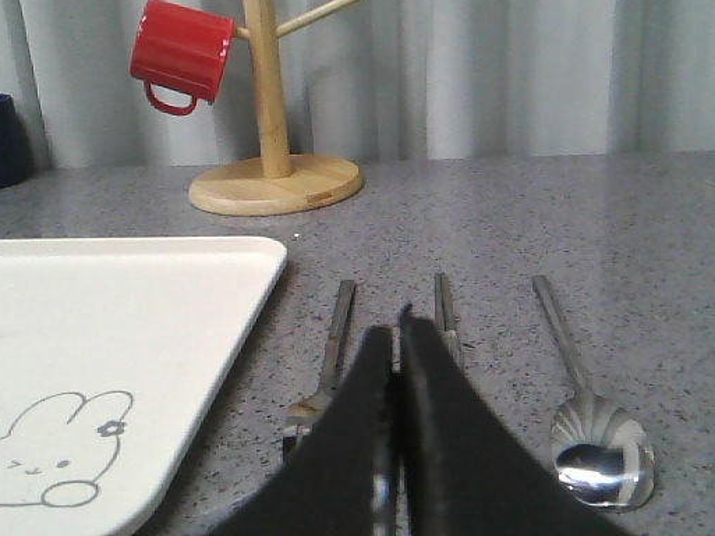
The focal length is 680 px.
Q: If you covered the half of the photo that does show the slim shiny metal utensil at (602, 451), which half would stay visible, left or right?
A: left
Q: After mirroring the image left-to-right, would the rabbit drawing at (50, 460) sit to the right or left of the slim shiny metal utensil at (602, 451)?
A: right
Q: If the gripper must move toward the rabbit drawing at (50, 460), should it shift right or left in this view?
A: left
Q: Dragging both straight at the camera, does the slim silver utensil at (443, 313) reach it after the slim shiny metal utensil at (602, 451)?
A: yes
Q: When the tray at (94, 347) is dragged toward the photo's centre, which side of it trails, right or left?
A: left
